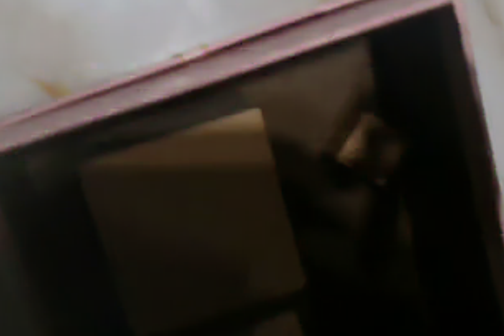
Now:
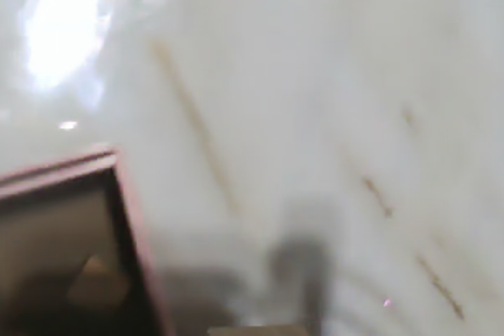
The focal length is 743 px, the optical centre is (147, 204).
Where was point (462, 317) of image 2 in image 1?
out of view
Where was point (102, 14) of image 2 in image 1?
out of view
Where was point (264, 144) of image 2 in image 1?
out of view
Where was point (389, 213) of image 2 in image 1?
out of view
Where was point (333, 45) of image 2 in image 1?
out of view
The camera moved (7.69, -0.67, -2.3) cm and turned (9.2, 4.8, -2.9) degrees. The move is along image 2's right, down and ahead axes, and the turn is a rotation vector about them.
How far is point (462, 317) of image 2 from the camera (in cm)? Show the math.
In image 1: out of view, so can't triangulate
Depth by eye: about 34.6 cm
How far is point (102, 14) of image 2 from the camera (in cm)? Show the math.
In image 1: out of view, so can't triangulate
Depth by eye: about 31.2 cm
